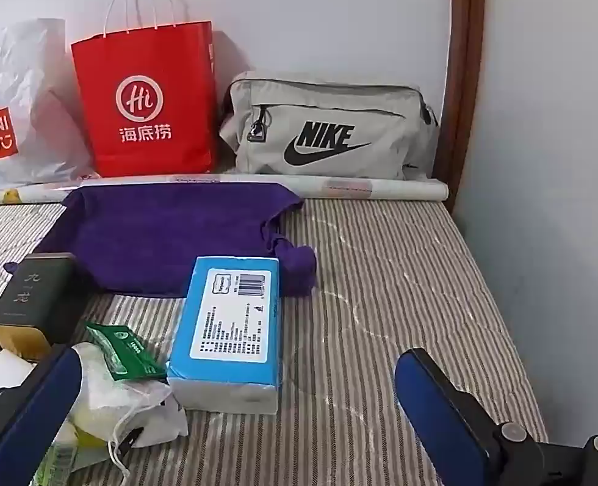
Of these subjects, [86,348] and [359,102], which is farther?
[359,102]

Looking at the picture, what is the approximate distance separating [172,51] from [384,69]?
1.360ft

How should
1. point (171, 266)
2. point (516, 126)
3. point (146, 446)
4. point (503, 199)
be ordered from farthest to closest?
point (503, 199), point (516, 126), point (171, 266), point (146, 446)

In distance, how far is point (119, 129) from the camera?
1.939 feet

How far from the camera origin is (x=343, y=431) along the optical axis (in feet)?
1.012

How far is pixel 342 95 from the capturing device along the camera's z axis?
599 millimetres

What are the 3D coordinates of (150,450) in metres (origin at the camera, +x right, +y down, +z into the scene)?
(-0.123, 0.183, 0.274)

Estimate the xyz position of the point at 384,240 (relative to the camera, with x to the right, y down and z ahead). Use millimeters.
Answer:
(125, -3, 542)

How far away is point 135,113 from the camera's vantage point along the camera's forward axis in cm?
57.8

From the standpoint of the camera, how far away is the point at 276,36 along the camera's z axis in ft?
2.085

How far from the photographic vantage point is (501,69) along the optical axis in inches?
22.33

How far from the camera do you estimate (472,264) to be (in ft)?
1.688

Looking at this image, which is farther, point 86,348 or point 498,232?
point 498,232

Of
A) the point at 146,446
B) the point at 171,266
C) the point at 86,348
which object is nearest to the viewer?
the point at 146,446

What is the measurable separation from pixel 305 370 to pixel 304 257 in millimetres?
126

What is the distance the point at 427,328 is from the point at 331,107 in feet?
1.252

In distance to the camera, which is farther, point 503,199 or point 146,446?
point 503,199

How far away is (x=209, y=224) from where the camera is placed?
0.539 meters

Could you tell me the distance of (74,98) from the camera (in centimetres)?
58.3

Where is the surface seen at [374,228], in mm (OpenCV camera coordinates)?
(117, -23, 568)

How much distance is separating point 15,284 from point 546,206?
28.81 inches

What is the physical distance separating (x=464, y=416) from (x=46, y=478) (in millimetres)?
306

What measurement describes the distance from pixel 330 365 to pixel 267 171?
36.3cm
